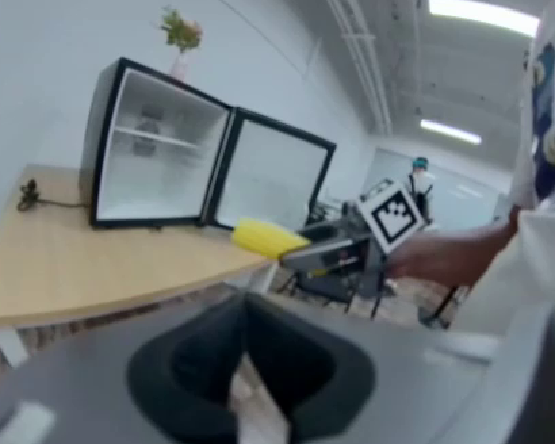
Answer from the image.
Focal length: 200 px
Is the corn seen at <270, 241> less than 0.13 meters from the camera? no
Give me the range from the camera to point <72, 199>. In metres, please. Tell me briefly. 0.52 meters from the camera.
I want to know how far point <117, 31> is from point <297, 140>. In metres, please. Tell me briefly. Straight line: 1.15 meters.
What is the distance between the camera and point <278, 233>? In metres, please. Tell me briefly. Its depth is about 0.29 meters.
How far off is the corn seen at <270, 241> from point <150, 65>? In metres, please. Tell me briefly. About 1.30 meters apart.
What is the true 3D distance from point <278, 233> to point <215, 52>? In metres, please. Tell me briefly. Around 1.54 meters, point to point.
